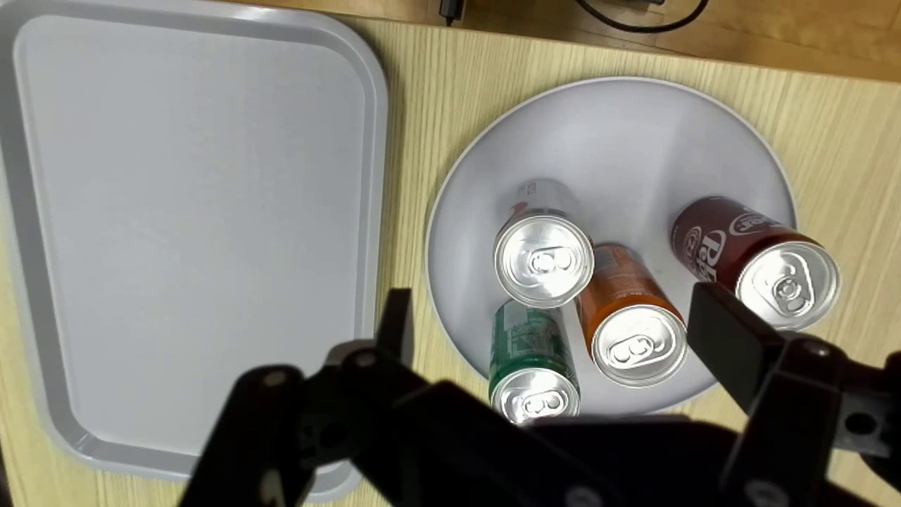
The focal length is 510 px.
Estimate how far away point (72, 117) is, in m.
0.391
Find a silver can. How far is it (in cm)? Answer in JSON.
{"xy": [543, 260], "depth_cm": 28.6}
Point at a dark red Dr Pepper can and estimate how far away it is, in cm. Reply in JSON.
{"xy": [718, 247], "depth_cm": 30.6}
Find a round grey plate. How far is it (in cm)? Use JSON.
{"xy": [613, 134], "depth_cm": 35.8}
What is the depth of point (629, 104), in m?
0.349
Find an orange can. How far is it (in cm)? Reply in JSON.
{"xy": [623, 289], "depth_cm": 31.0}
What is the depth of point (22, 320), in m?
0.436
